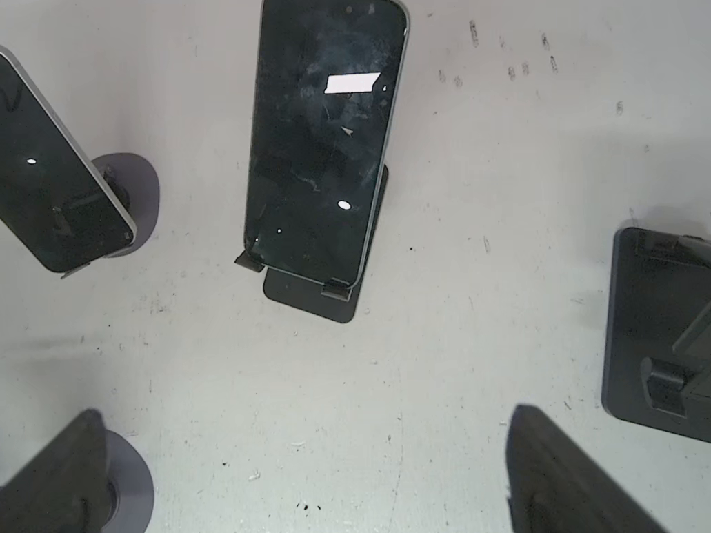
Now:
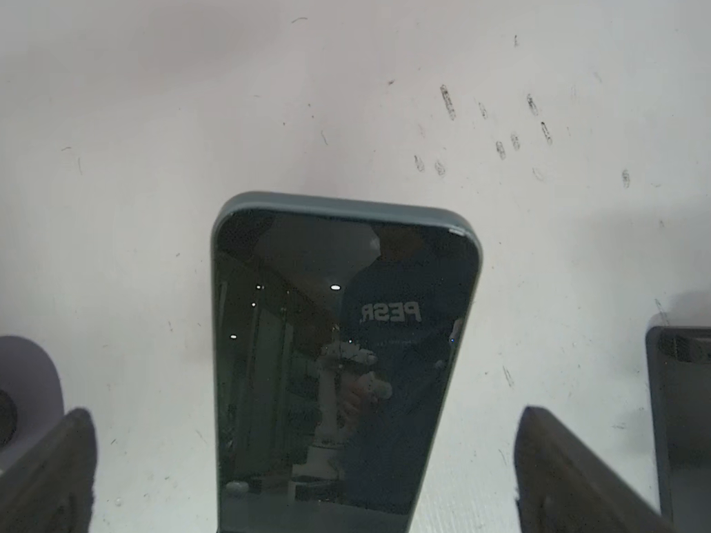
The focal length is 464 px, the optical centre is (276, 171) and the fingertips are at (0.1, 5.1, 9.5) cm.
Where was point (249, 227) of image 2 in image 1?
[279, 4]
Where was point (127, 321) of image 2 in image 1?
[209, 157]
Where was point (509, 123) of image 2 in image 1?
[523, 54]
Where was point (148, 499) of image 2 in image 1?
[203, 276]
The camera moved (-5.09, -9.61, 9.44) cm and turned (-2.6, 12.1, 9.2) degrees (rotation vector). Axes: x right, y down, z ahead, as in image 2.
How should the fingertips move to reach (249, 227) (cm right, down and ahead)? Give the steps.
Same point in image 1: (279, 4)
Lens distortion: small, but non-square pixels can throw off triangulation
Estimated depth: about 12.5 cm
Right of the camera = (x - centre x) * depth / focal length = (249 - 276) * 12.5 / 464 = -0.7 cm
Down from the camera = (y - centre y) * depth / focal length = (227 - 171) * 12.5 / 464 = 1.5 cm
Offset = (right, down, depth) - fingertips = (-0.7, 1.5, 12.5) - (0.1, 5.1, 9.5) = (-0.8, -3.6, 3.0) cm
Between the fingers? no
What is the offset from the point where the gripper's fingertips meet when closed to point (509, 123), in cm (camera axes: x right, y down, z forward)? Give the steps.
Same point in image 1: (523, 54)
Lens distortion: small
With the camera's turn undone = (523, 54) rotated by (2.6, -12.1, -9.2) degrees = (390, 13)
Disparity in x = 390 - 509 = -119 px
Pixels from centre = 390 - 276 = 114 px
Depth = (focal length * move right - pixels from centre * move ahead) / disparity = (464 * (-5.09) - 114 * 9.44) / (-119) = (-2361.76 - 1076.16) / (-119) = -3437.92 / (-119) = 28.9 cm
Right of the camera: about 14.5 cm
Down from the camera: about -2.8 cm
Offset = (right, down, depth) - fingertips = (14.5, -2.8, 28.9) - (0.1, 5.1, 9.5) = (14.4, -7.9, 19.4) cm
Between the fingers? no
